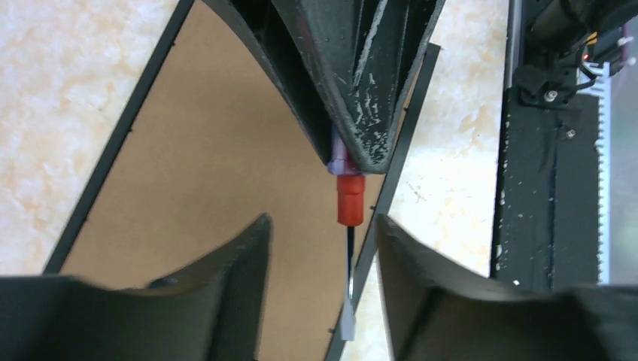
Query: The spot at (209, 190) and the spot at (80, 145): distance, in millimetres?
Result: 174 mm or so.
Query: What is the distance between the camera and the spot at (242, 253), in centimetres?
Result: That's 9.7 cm.
